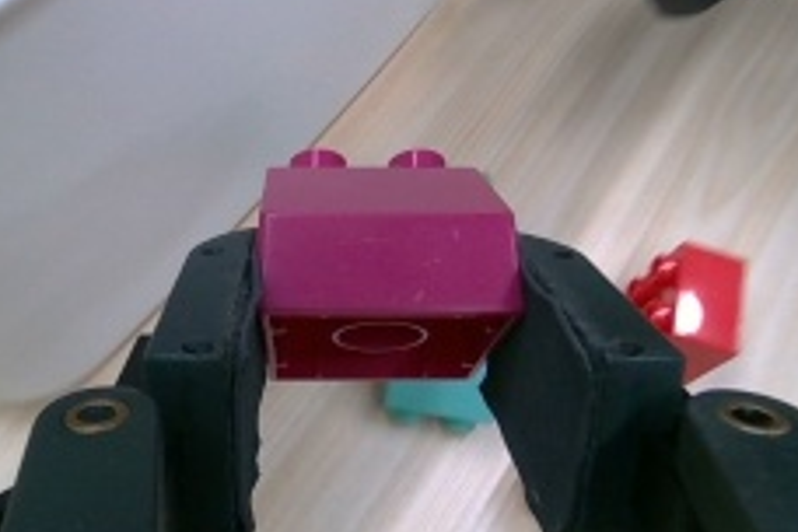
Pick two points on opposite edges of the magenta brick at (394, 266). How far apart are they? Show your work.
Real size ≈ 3.2 cm
Edges: (260, 266), (519, 266)
Size in the image = 519 - 260 = 259 px
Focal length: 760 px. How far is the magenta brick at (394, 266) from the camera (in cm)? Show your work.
Distance = focal length · real size / size in the image = 760 · 3.2 / 259 = 9.4 cm
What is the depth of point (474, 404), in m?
0.209
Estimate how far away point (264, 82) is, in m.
0.188
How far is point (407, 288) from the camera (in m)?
0.092
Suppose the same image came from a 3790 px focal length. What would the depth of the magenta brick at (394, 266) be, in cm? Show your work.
Distance = focal length · real size / size in the image = 3790 · 3.2 / 259 = 46.8 cm
